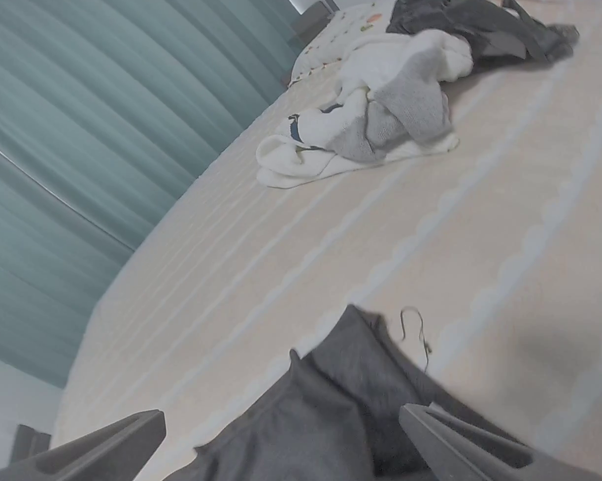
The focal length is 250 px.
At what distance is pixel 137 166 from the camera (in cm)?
124.4

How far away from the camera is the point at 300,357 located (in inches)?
7.11

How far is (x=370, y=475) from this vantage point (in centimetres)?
9.3

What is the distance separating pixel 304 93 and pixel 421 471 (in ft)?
3.020

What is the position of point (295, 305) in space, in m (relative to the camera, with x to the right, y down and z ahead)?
(-0.005, 0.059, 0.228)

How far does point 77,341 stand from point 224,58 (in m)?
2.176

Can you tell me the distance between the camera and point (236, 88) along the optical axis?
1.314 metres

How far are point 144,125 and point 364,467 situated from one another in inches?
61.80

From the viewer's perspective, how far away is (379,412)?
0.384ft

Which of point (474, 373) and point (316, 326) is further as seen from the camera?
point (316, 326)

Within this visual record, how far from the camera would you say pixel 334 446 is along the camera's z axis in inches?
4.44

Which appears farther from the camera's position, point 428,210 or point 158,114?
point 158,114

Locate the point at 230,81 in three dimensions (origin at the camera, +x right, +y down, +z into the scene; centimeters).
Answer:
(-36.2, -88.5, 128.7)

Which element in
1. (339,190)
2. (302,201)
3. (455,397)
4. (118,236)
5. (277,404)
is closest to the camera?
(455,397)

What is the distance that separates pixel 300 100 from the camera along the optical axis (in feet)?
2.484

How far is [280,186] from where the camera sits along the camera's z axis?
40.8 centimetres

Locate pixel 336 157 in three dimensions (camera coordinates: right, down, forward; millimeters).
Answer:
(47, -109, 332)

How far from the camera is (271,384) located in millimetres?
185

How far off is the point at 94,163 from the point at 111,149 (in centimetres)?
12.4

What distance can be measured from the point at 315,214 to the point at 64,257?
1729 millimetres

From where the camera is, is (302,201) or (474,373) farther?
(302,201)

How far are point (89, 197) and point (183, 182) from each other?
0.560m

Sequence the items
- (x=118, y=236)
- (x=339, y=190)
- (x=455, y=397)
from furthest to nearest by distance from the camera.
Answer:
(x=118, y=236)
(x=339, y=190)
(x=455, y=397)
